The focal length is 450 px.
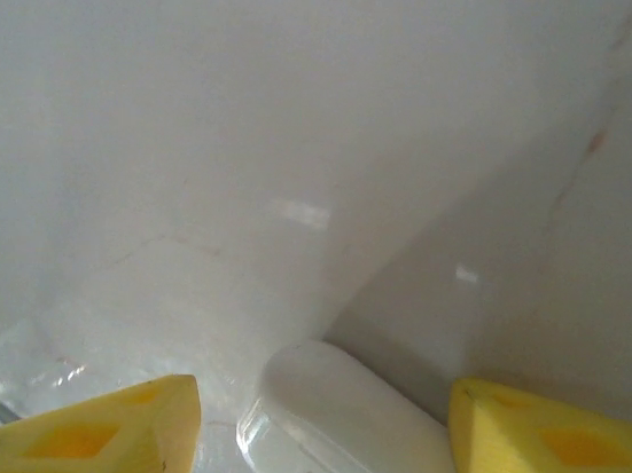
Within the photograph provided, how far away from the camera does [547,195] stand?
7.5 centimetres

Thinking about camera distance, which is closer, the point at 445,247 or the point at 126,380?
the point at 445,247

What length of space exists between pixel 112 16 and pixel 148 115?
0.023m

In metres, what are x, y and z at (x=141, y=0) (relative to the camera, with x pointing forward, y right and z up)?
(0.099, -0.038, 0.052)

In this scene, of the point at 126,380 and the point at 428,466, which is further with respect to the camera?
the point at 126,380

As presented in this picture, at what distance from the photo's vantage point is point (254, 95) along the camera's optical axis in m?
0.094

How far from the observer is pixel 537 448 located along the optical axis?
0.063m

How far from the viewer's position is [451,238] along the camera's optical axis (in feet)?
0.281

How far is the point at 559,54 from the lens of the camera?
67 mm

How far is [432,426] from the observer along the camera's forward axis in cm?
9.2

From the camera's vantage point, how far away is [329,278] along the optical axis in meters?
0.103

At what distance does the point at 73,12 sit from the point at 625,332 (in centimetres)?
13.8

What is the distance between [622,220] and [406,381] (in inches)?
2.21

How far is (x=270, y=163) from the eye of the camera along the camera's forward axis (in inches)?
3.89

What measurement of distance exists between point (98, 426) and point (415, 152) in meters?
0.071

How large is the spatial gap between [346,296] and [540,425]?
46 mm

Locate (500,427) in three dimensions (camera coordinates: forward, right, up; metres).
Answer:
(0.070, 0.029, -0.030)

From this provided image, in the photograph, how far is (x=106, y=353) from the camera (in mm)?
164

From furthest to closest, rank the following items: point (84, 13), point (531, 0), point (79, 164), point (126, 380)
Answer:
point (126, 380) → point (79, 164) → point (84, 13) → point (531, 0)

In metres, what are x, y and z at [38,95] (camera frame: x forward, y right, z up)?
(0.128, -0.079, 0.040)

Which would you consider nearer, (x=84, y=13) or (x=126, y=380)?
(x=84, y=13)

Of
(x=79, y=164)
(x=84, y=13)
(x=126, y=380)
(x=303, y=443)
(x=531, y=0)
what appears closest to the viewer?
(x=531, y=0)
